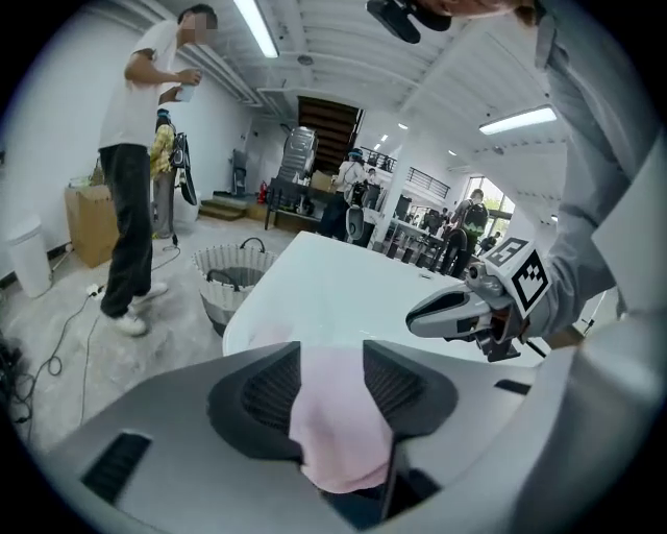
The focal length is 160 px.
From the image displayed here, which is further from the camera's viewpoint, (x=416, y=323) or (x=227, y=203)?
(x=227, y=203)

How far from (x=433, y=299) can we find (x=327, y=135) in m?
4.30

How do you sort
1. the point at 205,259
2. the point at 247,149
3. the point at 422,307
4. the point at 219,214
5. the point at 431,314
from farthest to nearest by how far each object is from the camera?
the point at 247,149 > the point at 219,214 > the point at 205,259 > the point at 422,307 > the point at 431,314

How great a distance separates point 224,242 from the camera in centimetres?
168.6

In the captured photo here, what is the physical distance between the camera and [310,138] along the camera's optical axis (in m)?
2.52

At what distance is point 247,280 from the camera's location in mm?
872

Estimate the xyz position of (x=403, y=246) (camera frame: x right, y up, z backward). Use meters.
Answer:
(1.472, 0.424, -3.114)

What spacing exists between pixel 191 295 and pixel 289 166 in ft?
9.40

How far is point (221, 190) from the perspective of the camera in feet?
9.92

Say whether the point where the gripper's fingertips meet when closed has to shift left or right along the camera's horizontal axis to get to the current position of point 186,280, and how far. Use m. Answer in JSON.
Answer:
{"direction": "left", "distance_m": 1.115}

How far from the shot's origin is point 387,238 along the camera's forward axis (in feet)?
10.25

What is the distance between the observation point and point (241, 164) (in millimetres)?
3128

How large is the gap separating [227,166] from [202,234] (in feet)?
7.74

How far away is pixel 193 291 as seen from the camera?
881mm

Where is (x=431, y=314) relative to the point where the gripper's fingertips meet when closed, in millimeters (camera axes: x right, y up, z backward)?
(115, -6, -63)

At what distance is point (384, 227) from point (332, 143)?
2566 mm

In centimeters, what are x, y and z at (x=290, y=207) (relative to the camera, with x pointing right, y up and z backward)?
(-81.5, 114.2, -284.1)

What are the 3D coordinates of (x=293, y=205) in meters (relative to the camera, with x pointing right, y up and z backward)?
(-0.762, 1.172, -2.868)

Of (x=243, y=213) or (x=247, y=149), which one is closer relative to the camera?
(x=243, y=213)

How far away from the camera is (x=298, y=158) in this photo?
8.728 ft

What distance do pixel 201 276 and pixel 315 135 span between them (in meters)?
3.29

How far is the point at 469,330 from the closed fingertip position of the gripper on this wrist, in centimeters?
15.9

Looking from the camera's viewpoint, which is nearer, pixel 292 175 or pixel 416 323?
pixel 416 323

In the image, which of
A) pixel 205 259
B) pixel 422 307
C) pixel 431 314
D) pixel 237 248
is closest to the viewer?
pixel 431 314

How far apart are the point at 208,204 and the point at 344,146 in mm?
3363

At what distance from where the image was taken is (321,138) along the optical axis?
324.8 cm
